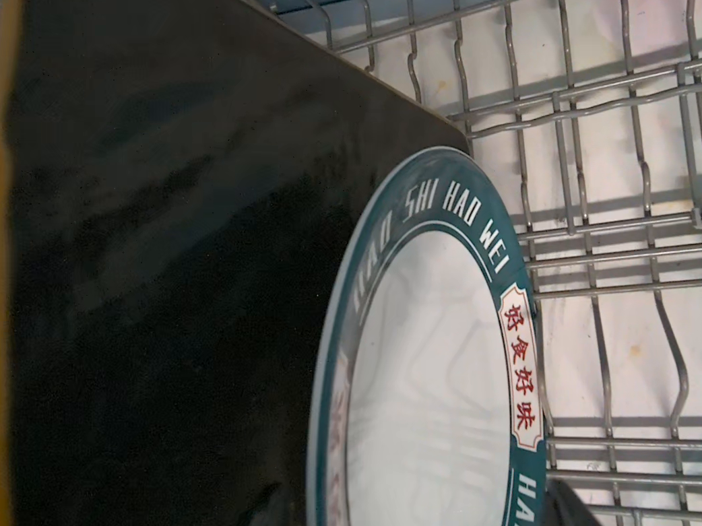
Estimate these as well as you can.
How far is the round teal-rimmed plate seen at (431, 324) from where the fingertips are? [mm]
72 millimetres
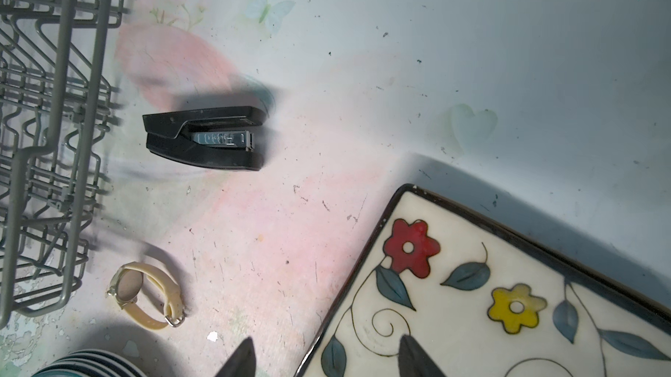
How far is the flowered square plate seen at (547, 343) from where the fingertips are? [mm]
171 millimetres
